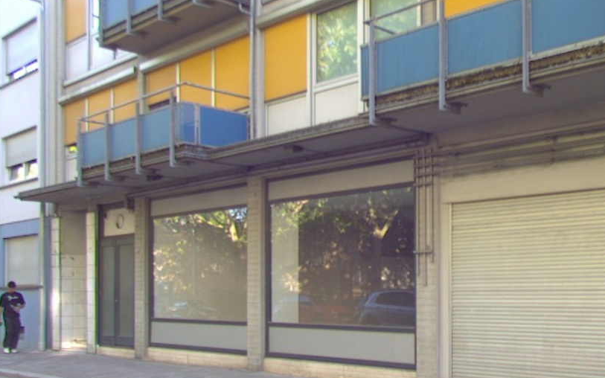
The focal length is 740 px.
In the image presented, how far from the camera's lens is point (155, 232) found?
16.5 meters

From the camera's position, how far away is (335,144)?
11.3m

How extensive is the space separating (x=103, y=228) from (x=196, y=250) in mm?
2392

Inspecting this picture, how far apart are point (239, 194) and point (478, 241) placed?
5480 millimetres

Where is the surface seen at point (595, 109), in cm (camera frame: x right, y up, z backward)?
(348, 93, -860)

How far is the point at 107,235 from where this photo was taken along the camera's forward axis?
58.4 feet

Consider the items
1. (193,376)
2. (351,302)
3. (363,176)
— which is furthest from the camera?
(351,302)

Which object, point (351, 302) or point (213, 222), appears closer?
point (213, 222)

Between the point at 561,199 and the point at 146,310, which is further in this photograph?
the point at 146,310

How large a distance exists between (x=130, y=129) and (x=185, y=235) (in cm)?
352

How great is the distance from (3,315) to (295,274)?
9274mm

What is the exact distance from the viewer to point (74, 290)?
1948 centimetres

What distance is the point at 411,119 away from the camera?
9.56 m

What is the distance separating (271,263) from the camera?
43.6 ft

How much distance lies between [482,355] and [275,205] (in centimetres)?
522

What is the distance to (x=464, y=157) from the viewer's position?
33.1 ft

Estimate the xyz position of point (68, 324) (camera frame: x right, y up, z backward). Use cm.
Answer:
(-580, -336, -1933)

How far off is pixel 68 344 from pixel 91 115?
5.56 metres

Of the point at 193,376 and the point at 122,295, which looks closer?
the point at 193,376

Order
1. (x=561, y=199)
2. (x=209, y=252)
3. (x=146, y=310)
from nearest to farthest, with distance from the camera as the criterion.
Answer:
(x=561, y=199)
(x=146, y=310)
(x=209, y=252)

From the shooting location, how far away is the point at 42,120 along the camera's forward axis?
1989cm

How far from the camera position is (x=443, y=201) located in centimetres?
1036

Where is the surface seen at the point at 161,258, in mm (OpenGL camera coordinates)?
(-2999, -1491, -16524)
